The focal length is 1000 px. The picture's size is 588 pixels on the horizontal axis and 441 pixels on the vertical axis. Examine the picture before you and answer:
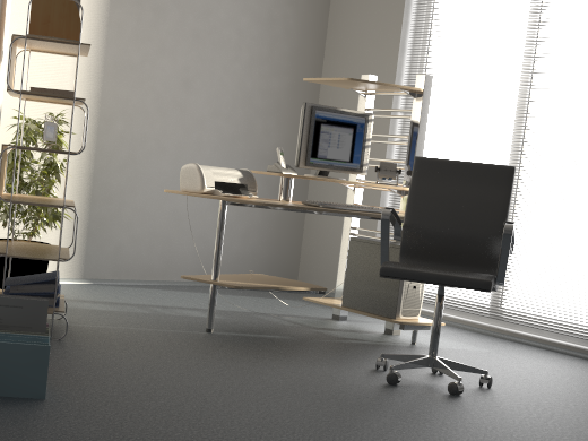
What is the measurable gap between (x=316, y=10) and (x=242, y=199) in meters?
3.06

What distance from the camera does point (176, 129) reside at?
7129 mm

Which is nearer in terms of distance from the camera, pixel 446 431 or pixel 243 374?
pixel 446 431

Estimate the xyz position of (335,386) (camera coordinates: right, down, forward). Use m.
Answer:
(0.18, 0.72, 4.34)

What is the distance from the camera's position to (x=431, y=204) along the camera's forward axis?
4912 mm

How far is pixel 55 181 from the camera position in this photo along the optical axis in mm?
5936

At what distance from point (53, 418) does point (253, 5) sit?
4.80 metres

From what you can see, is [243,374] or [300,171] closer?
[243,374]

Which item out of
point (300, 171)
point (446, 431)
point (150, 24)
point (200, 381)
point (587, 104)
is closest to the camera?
point (446, 431)

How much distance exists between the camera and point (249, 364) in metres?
4.59

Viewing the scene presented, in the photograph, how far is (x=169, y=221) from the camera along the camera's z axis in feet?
23.5

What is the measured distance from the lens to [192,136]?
23.7 ft

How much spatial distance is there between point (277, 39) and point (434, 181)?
3043 mm

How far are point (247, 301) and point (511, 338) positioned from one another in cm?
176

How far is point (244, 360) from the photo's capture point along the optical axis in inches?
185

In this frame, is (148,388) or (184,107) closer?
(148,388)

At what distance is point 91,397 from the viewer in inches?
142

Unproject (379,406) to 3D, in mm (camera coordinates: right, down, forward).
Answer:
(343, 751, 4050)

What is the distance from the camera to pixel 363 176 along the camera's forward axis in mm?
6413

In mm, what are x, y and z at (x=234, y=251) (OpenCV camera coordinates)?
(-452, 236, 7585)

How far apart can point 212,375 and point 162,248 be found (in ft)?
9.88

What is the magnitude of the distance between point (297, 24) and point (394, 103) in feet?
3.35

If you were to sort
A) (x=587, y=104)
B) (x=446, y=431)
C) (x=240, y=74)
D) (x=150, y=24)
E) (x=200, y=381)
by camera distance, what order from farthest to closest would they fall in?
1. (x=240, y=74)
2. (x=150, y=24)
3. (x=587, y=104)
4. (x=200, y=381)
5. (x=446, y=431)
